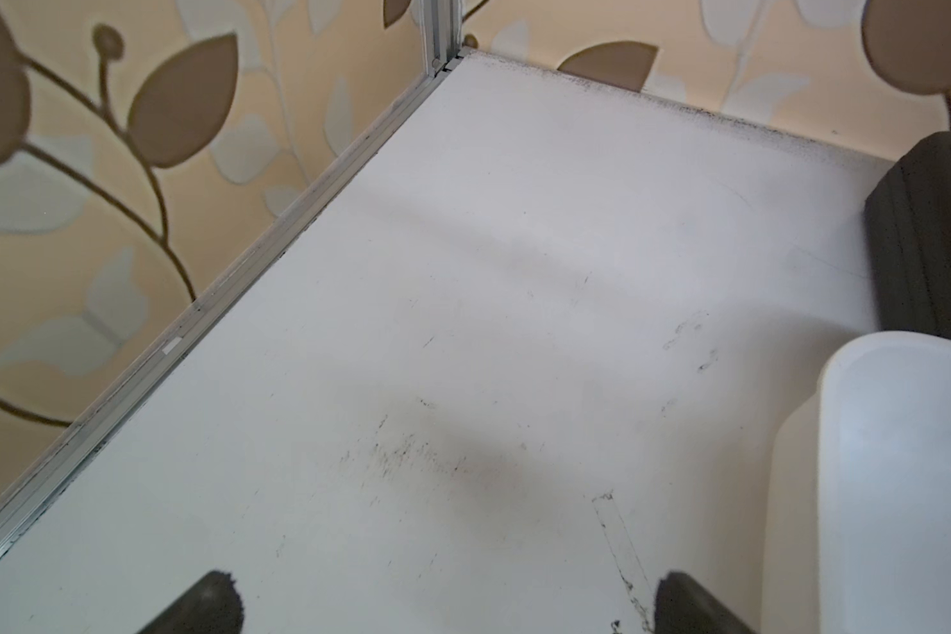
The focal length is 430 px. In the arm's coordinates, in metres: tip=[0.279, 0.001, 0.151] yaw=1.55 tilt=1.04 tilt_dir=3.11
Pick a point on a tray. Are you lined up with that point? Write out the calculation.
Tray: at (835, 383)
Going straight down, the gripper lands at: (445, 626)
Gap right in the picture: about 0.180 m
Gap up in the picture: about 0.087 m
Picture right, in the arm's axes = (cos(yaw), sin(yaw)) = (cos(1.55), sin(1.55)) = (0.021, 1.000)
Picture up, in the arm's axes = (-sin(yaw), cos(yaw)) = (-1.000, 0.021)
Move = gap right * picture right + gap up * picture up = 0.180 * (0.021, 1.000) + 0.087 * (-1.000, 0.021) = (-0.083, 0.182) m
Goal = tip + move = (0.279, 0.001) + (-0.083, 0.182) = (0.196, 0.183) m
Length of the move = sqrt((-0.083)^2 + 0.182^2) = 0.200 m
Lined up (within 0.02 m)? 0.200 >= 0.02, so no
